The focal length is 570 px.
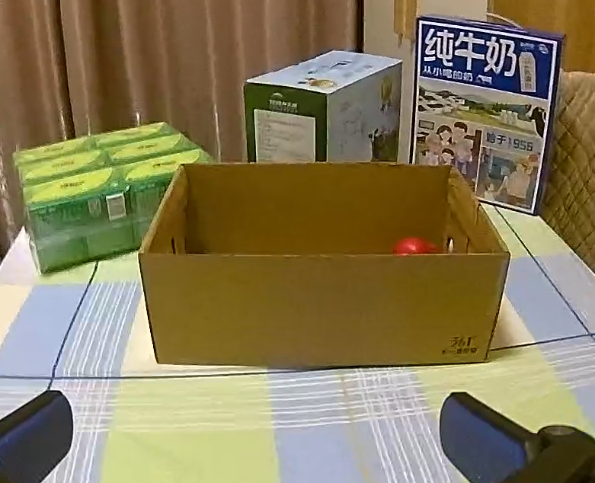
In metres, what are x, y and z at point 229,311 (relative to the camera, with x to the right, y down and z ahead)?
(-0.062, 0.063, 0.514)

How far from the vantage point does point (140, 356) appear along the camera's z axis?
0.558m

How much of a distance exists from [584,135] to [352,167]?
0.521 meters

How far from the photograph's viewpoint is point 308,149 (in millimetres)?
731

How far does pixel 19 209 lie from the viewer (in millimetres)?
1724

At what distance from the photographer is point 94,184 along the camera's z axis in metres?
0.698

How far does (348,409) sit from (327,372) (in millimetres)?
55

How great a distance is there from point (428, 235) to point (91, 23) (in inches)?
47.84

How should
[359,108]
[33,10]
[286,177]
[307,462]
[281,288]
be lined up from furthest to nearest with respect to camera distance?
[33,10], [359,108], [286,177], [281,288], [307,462]

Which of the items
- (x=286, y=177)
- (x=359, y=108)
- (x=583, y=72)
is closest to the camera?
(x=286, y=177)

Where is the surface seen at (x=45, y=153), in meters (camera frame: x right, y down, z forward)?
(-0.383, -0.137, 0.805)

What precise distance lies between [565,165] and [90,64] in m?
1.257

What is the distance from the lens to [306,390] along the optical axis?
52.2cm

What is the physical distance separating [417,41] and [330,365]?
53.0 cm

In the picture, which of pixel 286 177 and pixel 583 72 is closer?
pixel 286 177

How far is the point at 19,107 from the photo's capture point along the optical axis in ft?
5.201

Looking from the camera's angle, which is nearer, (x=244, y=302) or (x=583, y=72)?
(x=244, y=302)

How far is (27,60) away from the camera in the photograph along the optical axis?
152.7 centimetres

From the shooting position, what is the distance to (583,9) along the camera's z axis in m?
0.862

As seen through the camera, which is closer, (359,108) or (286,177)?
(286,177)

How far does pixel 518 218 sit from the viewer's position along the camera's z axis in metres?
0.840

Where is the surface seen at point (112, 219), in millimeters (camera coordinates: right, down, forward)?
(-234, -29, 698)

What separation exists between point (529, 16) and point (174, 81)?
1.103 m
